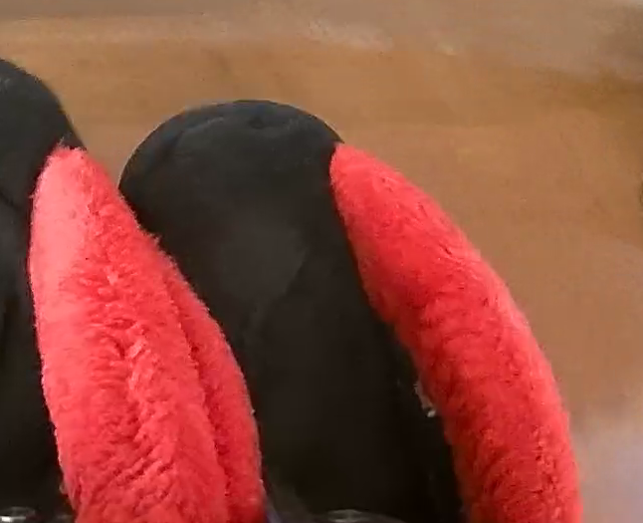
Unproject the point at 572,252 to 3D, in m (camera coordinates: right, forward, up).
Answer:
(0.096, 0.274, 0.005)

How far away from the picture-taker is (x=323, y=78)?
0.250 m

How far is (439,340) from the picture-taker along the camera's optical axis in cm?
14.7

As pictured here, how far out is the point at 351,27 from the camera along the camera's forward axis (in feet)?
0.796

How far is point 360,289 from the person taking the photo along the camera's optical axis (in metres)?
0.152

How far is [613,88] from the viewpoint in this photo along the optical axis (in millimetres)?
312

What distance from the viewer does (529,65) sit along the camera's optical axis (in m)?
0.282

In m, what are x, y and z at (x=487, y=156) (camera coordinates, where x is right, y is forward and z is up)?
(0.062, 0.271, 0.039)

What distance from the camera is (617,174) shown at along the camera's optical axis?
0.301m

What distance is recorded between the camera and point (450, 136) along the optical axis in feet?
0.875

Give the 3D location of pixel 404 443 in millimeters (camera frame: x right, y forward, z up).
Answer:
(17, 146, -36)

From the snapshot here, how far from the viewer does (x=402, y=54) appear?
10.27 inches

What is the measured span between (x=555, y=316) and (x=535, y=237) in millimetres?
29
